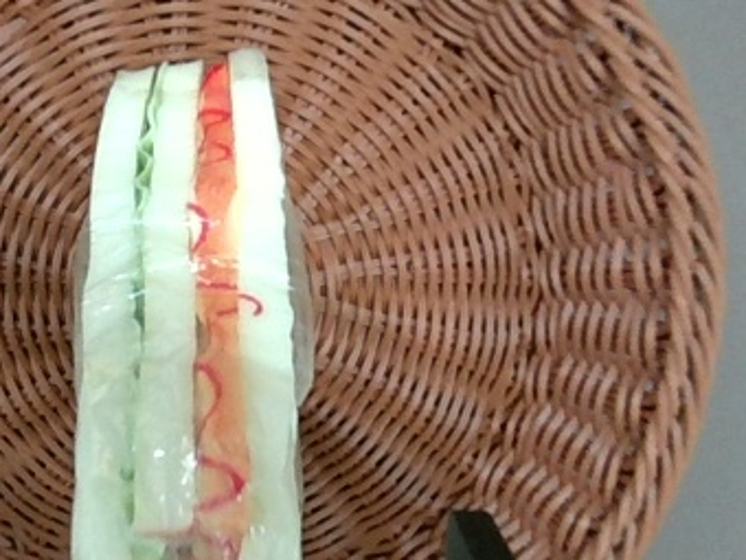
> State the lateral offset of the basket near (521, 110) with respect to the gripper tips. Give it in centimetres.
right 9.4 centimetres
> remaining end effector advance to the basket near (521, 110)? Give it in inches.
about 4.7 inches
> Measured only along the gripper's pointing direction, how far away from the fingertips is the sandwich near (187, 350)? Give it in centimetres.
about 3.2 centimetres
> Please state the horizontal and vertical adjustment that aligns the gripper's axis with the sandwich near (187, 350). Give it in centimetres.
left 0.5 centimetres / up 2.5 centimetres
